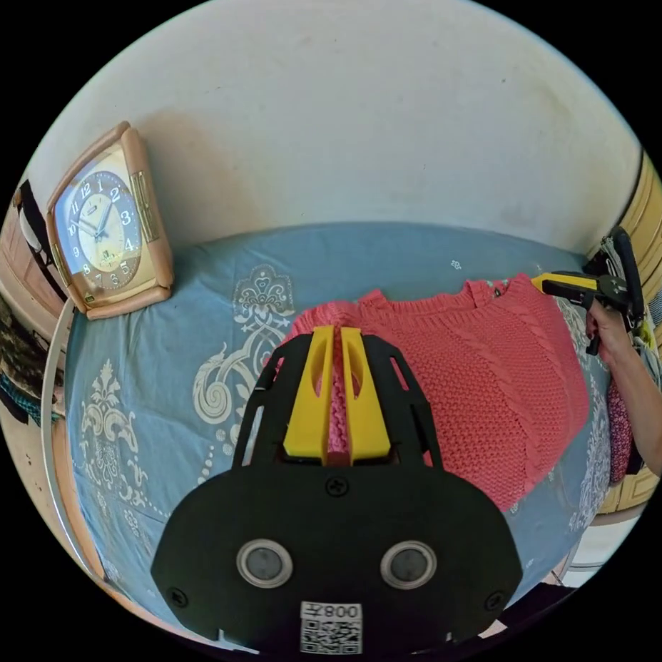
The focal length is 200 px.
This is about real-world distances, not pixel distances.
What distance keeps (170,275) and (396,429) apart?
420mm

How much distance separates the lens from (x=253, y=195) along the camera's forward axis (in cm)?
33.5

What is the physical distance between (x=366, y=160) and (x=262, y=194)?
0.216 metres

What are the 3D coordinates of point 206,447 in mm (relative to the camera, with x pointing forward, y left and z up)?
(214, 173, -158)

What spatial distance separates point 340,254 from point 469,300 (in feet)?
0.850

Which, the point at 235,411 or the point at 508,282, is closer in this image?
the point at 235,411

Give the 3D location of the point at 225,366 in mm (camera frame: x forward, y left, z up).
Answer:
(266, 154, -51)

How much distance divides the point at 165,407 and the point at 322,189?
0.485 metres

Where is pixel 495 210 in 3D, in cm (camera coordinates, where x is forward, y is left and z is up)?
(38.9, -46.8, 35.1)

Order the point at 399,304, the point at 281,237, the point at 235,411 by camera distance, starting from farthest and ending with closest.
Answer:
the point at 281,237 → the point at 399,304 → the point at 235,411

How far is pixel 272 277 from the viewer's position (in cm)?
33.7

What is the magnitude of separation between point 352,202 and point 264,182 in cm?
18.9

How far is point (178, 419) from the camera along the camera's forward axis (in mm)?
227

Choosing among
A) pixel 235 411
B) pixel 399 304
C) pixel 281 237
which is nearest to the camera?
pixel 235 411

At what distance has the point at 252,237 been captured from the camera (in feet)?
1.273

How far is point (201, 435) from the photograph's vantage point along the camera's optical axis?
22.1 centimetres

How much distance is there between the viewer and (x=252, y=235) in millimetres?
392

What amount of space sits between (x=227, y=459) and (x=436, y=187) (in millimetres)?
645

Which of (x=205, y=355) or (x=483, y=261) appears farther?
(x=483, y=261)

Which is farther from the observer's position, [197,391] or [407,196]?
[407,196]

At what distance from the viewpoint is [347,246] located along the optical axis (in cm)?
37.4

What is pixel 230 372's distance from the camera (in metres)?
0.263

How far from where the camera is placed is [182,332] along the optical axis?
28.8 centimetres
